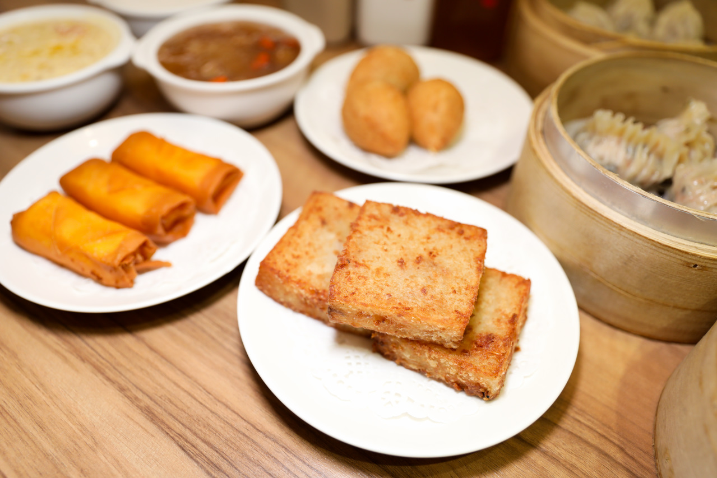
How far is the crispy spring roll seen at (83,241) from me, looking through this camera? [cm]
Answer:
That's 32.1 centimetres.
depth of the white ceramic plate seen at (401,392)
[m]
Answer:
I'd say 0.282 metres.
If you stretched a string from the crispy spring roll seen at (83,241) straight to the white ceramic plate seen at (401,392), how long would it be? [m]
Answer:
Roughly 0.189 metres in a straight line.
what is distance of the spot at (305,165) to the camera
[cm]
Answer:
Approximately 42.2 centimetres.
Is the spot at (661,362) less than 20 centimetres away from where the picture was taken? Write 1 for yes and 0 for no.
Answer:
0
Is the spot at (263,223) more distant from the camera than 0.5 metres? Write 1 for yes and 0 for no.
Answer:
0
